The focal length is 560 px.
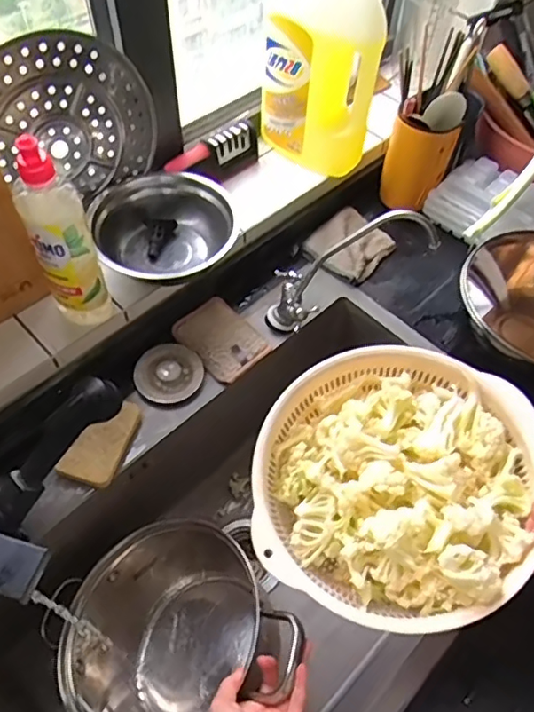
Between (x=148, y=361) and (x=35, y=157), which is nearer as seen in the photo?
(x=35, y=157)

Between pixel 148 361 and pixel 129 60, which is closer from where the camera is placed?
pixel 129 60

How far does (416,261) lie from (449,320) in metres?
0.129

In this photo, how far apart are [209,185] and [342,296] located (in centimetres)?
24.8

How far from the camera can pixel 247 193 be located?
872 mm

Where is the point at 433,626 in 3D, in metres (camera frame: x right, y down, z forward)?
(0.138, 0.224, 0.468)

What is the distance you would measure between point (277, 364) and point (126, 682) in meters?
0.502

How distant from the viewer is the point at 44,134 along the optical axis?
0.637 m

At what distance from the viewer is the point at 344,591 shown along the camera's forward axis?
55.2 cm

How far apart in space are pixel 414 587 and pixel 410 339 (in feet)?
1.203

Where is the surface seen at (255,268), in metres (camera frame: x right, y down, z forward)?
(-0.016, -0.127, 0.820)

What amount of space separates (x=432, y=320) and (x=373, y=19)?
395 millimetres

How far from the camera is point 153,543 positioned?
0.721 meters

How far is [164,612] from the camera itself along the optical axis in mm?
747

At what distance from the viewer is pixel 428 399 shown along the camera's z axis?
57.3 centimetres

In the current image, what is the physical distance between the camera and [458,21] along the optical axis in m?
0.897

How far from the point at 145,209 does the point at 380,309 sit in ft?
1.162

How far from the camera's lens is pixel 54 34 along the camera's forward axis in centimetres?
58.0

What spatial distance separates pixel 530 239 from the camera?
0.800 meters

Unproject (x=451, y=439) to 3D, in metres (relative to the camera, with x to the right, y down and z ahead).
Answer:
(0.178, 0.080, 0.547)

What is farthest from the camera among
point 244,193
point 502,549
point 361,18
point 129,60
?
point 244,193

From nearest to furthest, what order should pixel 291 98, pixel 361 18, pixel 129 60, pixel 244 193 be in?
pixel 129 60 < pixel 361 18 < pixel 291 98 < pixel 244 193

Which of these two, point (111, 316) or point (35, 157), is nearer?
point (35, 157)
